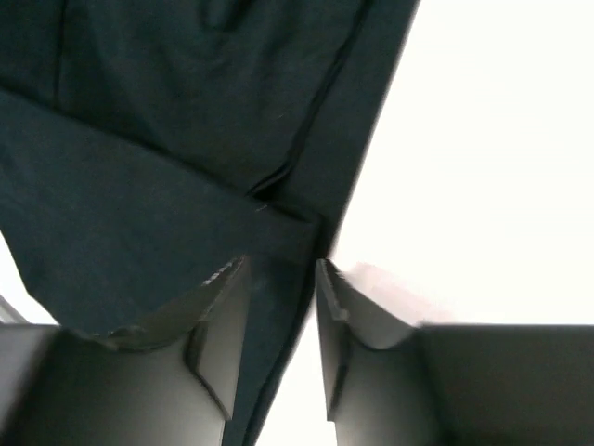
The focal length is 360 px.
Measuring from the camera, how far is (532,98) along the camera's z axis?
12.4cm

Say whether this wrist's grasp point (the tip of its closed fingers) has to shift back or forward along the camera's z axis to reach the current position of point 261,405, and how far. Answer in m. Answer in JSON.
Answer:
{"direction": "forward", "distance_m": 0.077}

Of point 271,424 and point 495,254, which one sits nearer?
point 495,254

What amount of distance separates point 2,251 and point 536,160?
50.7 centimetres

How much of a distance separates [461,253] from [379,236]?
0.035 metres

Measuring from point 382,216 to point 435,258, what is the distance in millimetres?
29

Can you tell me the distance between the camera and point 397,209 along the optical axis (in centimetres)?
15.8

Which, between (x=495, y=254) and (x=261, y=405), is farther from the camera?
(x=261, y=405)

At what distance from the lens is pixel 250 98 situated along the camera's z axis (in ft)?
0.576

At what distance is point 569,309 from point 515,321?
19 millimetres

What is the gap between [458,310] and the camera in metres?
0.154

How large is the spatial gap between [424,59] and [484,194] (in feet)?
0.185

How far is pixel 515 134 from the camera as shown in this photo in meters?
0.129

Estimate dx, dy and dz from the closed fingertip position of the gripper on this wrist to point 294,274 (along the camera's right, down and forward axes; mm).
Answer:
(5, 7, 34)

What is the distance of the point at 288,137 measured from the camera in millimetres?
171

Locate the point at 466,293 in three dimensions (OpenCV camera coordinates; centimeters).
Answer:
(7.1, 2.7, 15.1)

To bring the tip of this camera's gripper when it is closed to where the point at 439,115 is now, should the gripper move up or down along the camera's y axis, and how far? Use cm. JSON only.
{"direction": "up", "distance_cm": 6.0}

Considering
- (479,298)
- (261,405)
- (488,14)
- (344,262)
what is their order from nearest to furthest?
(488,14), (479,298), (344,262), (261,405)

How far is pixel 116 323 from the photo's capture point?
0.909 feet

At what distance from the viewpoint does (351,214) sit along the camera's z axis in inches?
6.67

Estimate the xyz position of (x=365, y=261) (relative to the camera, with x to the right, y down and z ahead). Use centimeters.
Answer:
(3.2, 1.6, 17.2)

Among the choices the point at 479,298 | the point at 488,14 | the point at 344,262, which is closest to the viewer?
the point at 488,14

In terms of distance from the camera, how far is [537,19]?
118 mm

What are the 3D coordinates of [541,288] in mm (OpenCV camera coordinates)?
(92, 23, 136)

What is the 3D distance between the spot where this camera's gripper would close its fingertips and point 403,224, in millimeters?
56

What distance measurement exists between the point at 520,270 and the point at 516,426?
5.06 inches
